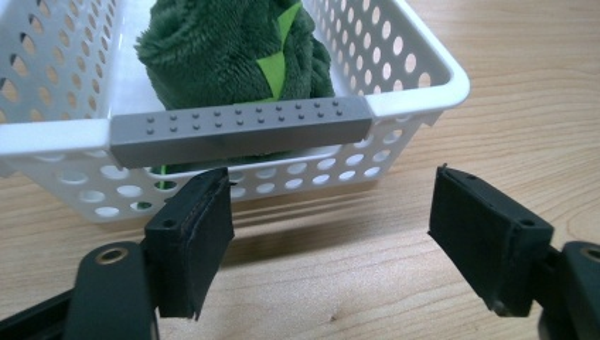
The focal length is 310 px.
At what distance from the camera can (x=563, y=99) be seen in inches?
9.53

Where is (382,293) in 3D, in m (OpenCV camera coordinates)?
(0.038, 0.057, 0.142)

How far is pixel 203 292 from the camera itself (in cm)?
7.6

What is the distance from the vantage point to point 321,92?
16.5cm

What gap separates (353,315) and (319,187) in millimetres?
63

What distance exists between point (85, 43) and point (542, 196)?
0.283 meters

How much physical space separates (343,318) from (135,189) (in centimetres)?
10.6

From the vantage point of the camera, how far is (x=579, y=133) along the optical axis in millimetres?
221

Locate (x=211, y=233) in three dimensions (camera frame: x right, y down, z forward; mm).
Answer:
(-23, 17, 81)

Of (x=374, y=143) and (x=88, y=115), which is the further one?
(x=88, y=115)

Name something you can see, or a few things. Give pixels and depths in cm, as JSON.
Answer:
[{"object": "grey handle bar", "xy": [242, 131], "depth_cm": 9.3}, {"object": "green cloth", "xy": [228, 58], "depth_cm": 10.9}]

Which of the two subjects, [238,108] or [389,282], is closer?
[238,108]

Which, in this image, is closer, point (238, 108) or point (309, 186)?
point (238, 108)

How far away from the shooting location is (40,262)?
13.6 centimetres

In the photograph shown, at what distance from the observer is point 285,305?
0.444 feet

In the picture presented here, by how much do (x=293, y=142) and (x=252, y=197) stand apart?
63 millimetres

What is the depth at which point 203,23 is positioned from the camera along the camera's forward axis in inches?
4.08

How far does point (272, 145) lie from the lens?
0.101m
